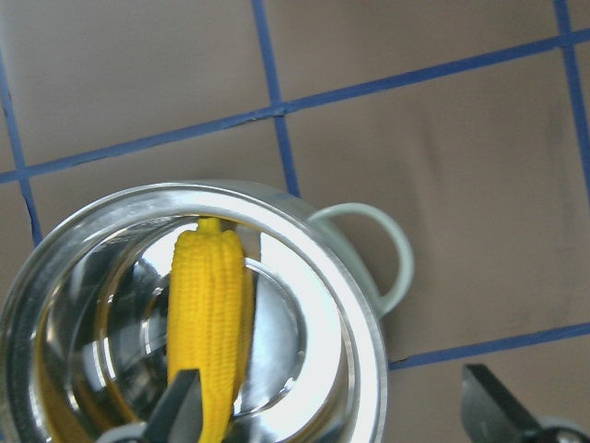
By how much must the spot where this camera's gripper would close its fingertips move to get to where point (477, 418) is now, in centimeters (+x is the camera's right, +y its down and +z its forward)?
(4.4, 0.3, -2.8)

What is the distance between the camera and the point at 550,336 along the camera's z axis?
360 millimetres

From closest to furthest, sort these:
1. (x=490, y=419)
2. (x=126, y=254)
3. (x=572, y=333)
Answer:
(x=490, y=419) < (x=126, y=254) < (x=572, y=333)

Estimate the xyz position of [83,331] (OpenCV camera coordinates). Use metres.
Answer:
(-0.157, 0.080, 0.315)

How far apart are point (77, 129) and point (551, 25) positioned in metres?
0.414

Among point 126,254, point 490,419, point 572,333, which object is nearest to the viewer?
point 490,419

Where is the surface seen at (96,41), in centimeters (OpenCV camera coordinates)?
(-17.8, -16.2, 37.9)

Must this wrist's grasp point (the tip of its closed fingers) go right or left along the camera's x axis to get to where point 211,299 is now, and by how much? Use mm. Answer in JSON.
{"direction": "left", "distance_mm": 71}

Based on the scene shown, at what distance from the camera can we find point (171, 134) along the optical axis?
14.92 inches

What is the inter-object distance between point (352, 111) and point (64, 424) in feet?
1.046

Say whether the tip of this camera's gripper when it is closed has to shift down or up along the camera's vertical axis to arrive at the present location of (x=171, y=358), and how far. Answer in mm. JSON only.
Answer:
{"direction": "down", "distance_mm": 40}

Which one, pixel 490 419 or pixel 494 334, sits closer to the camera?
pixel 490 419

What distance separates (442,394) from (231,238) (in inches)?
9.07

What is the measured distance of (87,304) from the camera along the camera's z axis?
0.312 metres

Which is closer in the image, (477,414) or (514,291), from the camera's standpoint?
(477,414)

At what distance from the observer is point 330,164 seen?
0.368 metres

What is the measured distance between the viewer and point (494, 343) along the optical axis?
1.194 feet

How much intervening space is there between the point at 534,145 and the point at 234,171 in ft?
0.827

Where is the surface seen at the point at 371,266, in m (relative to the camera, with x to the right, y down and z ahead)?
(0.065, 0.037, 0.369)

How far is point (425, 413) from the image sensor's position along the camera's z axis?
0.373m

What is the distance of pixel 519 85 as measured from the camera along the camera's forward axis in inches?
13.79

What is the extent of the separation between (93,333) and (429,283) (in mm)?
272

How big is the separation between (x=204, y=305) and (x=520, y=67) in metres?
0.313

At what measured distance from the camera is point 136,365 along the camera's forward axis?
0.347 metres

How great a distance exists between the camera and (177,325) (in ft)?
0.996

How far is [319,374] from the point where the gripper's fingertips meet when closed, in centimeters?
18.6
